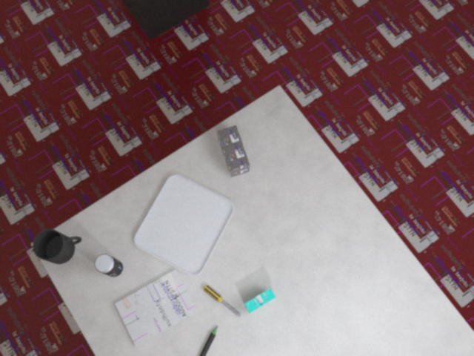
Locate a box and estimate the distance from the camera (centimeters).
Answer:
(260, 300), 138.9 centimeters

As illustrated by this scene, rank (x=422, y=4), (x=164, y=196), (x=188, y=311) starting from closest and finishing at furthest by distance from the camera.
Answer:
(x=188, y=311) → (x=164, y=196) → (x=422, y=4)

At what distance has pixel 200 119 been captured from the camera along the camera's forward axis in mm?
2423

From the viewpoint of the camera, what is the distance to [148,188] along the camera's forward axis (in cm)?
155.6

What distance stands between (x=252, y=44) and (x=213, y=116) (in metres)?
0.44

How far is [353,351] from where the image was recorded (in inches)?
56.05

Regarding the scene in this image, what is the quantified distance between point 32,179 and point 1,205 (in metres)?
0.18

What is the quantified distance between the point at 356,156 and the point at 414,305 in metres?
1.03

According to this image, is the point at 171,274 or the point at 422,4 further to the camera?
the point at 422,4

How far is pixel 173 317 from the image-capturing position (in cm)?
143.7

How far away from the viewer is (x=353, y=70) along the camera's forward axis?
8.214 feet

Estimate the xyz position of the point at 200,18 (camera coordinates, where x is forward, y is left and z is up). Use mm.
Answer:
(2583, 191, 832)

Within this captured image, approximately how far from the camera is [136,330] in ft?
4.68

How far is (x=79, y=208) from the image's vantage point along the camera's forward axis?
2295 millimetres

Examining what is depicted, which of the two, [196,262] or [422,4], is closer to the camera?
[196,262]

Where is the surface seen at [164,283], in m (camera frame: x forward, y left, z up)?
(1.464, 0.215, -0.312)

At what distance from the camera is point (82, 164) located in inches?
92.72

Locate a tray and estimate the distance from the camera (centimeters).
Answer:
[184, 225], 152.1 centimeters

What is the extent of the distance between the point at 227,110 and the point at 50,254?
3.983 ft
